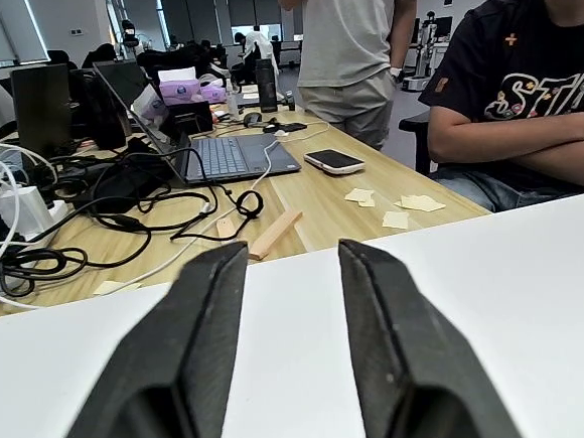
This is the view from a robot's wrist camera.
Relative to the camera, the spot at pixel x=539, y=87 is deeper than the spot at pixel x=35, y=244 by 0.282m.
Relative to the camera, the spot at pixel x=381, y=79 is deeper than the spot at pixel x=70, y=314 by 0.752m.
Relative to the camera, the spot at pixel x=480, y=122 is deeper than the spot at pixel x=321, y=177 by 0.148m.
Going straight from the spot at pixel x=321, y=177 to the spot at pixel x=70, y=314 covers 0.468m.
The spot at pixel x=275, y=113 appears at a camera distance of 1.252m.
